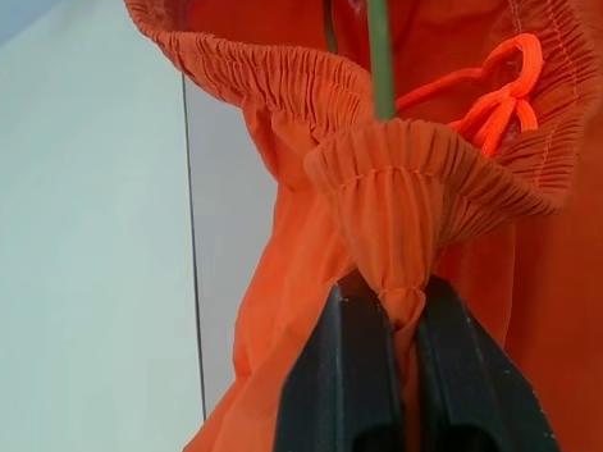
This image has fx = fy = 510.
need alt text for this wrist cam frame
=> A dark two-fingered gripper pinches the gathered edge of a bright orange garment.
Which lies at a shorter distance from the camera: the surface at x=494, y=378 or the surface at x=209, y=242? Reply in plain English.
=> The surface at x=494, y=378 is in front.
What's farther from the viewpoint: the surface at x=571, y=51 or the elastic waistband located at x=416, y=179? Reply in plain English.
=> It would be the surface at x=571, y=51.
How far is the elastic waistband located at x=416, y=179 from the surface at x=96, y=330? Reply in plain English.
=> 0.355 m
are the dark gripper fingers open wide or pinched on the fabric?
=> Pinched on the fabric
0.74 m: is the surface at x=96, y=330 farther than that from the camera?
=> Nope.
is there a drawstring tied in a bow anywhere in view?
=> Yes, an orange one
